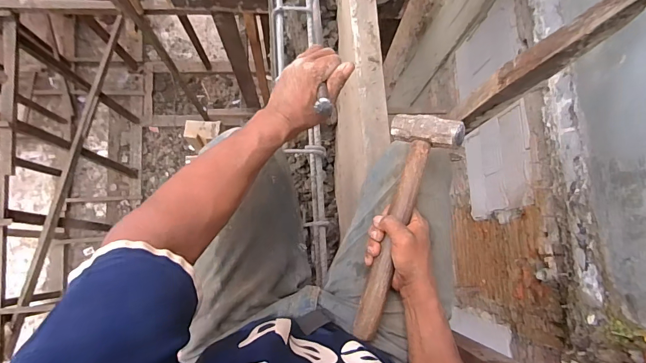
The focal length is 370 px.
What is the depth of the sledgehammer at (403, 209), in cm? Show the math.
Edge pixels: (413, 115), (370, 340)
True size across the view ≈ 30.8 cm
Size in the image = √((413 - 370)² + (340 - 115)²) = 229 px
Distance from the camera = focal length · true size / size in the image = 370 · 30.8 / 229 = 49.8 cm
